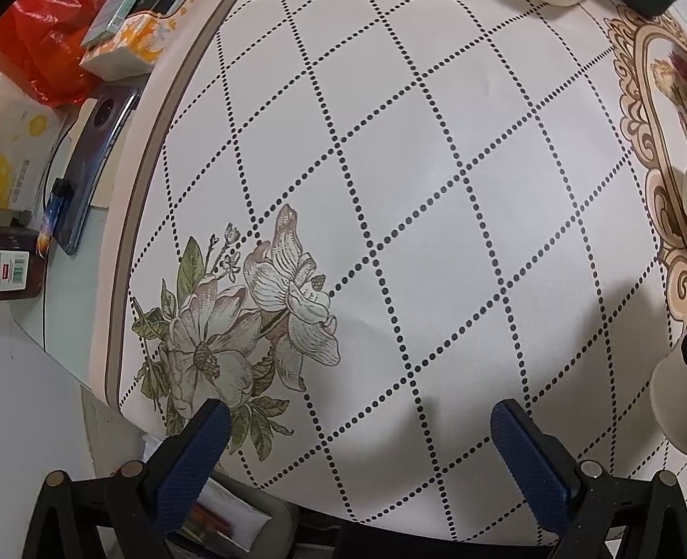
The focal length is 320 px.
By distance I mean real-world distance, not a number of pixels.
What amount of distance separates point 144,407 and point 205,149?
7.38 inches

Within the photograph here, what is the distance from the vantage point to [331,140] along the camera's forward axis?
0.165m

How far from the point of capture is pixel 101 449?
452 millimetres

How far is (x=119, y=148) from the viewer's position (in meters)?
0.206

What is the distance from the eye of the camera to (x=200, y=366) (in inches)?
7.14

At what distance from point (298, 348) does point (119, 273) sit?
0.513ft

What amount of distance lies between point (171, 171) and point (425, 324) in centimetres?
19.1

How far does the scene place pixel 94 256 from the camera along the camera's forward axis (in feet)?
0.694

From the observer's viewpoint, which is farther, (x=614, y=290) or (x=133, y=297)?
(x=133, y=297)

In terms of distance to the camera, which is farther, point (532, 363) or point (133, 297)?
point (133, 297)

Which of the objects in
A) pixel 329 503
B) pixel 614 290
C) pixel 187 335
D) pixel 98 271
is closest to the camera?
pixel 614 290

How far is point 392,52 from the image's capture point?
15.9cm

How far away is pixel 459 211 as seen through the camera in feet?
0.494

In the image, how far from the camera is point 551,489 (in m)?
0.056

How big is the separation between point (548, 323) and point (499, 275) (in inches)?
1.47

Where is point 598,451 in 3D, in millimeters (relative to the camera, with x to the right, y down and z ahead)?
(156, 102, 127)

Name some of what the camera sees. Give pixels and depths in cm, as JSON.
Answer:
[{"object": "patterned table", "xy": [409, 162], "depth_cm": 15.6}]

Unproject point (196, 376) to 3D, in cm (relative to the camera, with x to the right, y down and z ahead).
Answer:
(-9.5, 6.0, 18.2)
